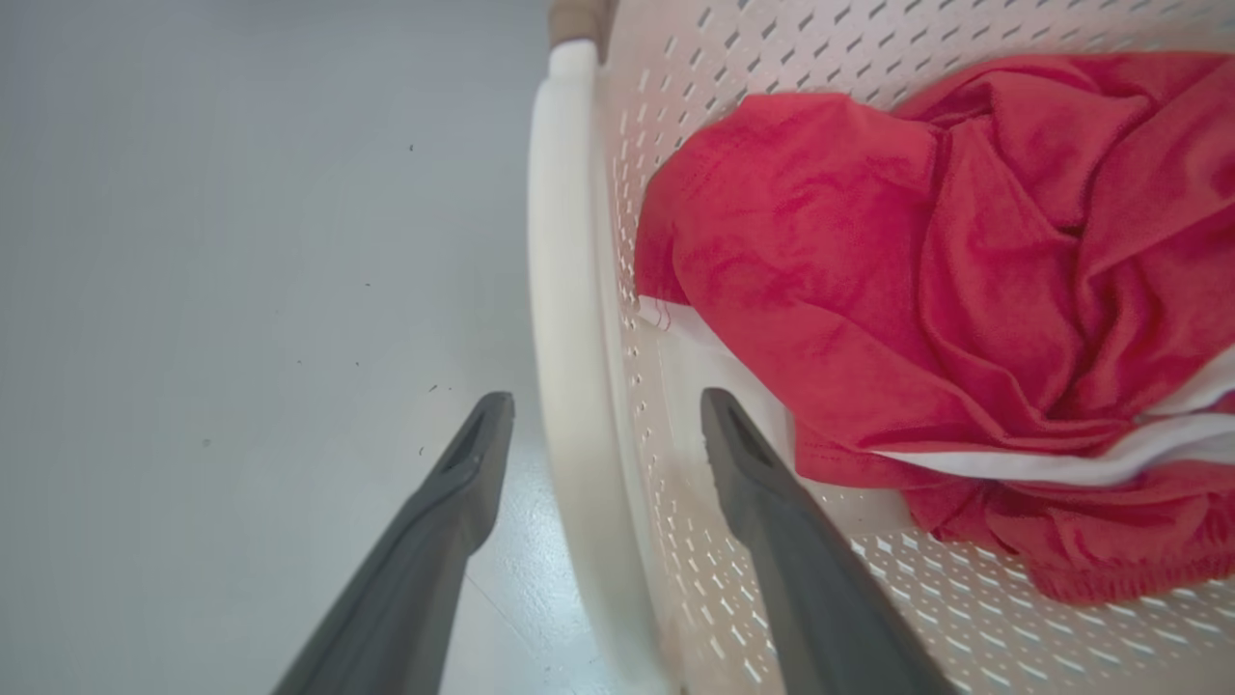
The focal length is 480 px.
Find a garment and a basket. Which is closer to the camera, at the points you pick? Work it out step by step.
Garment: at (949, 259), depth: about 17.3 cm
Basket: at (649, 78), depth: about 13.9 cm
Comparison: 13.9 < 17.3
Answer: basket
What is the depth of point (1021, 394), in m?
0.162
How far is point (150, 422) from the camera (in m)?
0.232
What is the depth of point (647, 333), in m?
0.213
